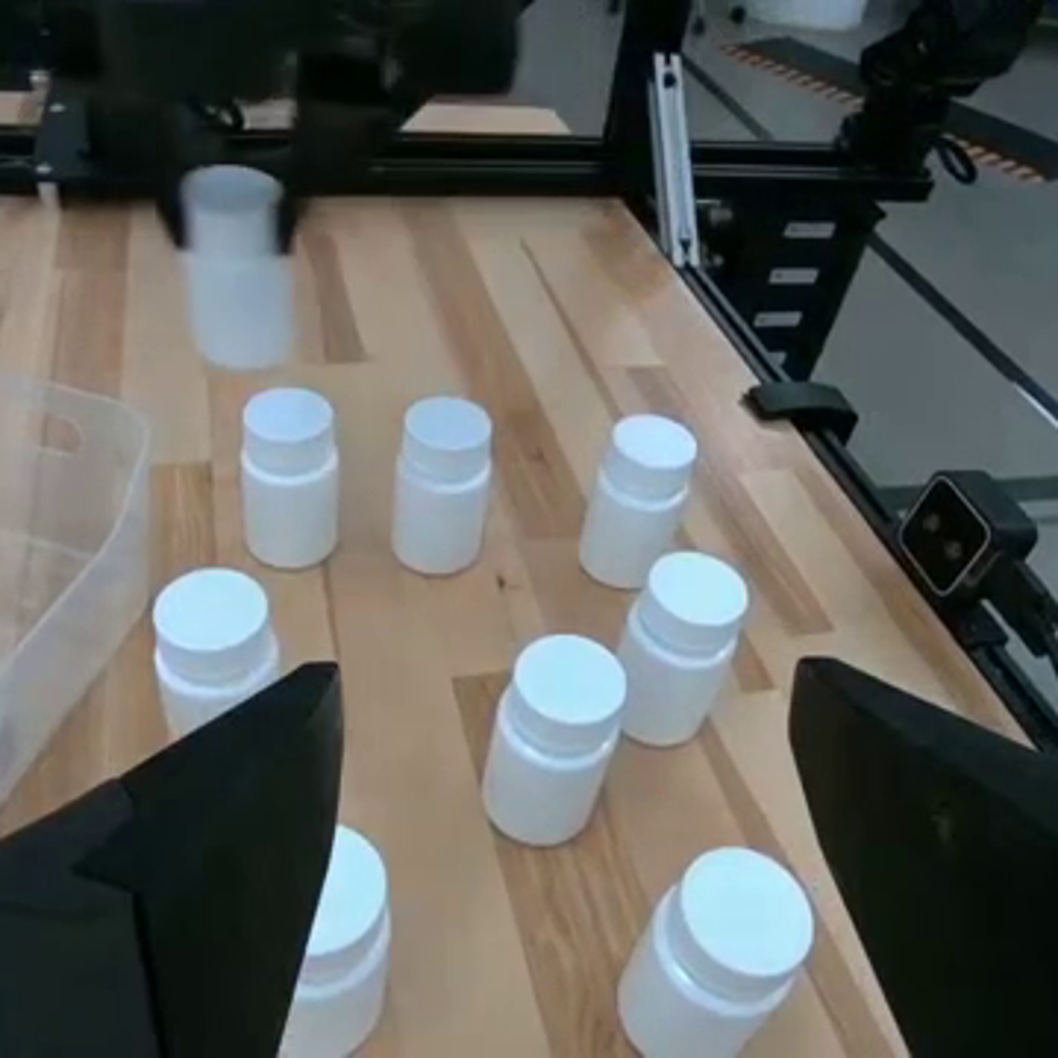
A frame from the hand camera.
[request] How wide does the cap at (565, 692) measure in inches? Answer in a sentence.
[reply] I'd put it at 1.3in.
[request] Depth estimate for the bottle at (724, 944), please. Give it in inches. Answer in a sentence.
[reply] The bottle at (724, 944) sits about 9.5in away.
